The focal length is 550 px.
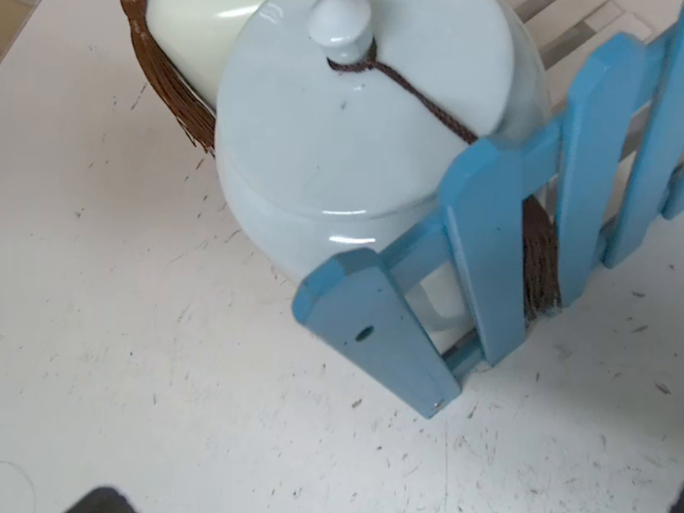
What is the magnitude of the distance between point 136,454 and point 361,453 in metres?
0.117

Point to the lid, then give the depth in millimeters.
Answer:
[427, 13], 174 millimeters

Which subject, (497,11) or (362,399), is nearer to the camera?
(497,11)

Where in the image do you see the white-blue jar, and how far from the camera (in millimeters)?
[317, 221], 165 millimeters

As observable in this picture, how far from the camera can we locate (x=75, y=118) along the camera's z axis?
394mm

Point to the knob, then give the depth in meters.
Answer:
[341,27], 0.162 meters

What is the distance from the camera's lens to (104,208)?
359 mm

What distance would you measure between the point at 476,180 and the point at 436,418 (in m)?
0.163

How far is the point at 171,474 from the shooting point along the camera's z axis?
28.9cm

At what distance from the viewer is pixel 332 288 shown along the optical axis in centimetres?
12.7

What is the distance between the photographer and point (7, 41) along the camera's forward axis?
514 mm

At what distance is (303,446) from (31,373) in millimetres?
166

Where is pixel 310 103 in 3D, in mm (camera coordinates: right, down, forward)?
(-9, -45, 172)

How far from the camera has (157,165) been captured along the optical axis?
1.181 ft

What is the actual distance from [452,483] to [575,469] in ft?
0.175

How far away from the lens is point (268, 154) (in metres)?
0.174

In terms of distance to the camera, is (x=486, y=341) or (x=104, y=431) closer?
(x=486, y=341)

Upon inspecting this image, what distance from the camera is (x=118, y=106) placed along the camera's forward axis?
15.25 inches

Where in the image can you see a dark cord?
[410, 97]

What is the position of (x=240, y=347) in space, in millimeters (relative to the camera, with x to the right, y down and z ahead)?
(-51, 43, 301)

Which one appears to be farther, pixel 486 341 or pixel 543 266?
pixel 486 341
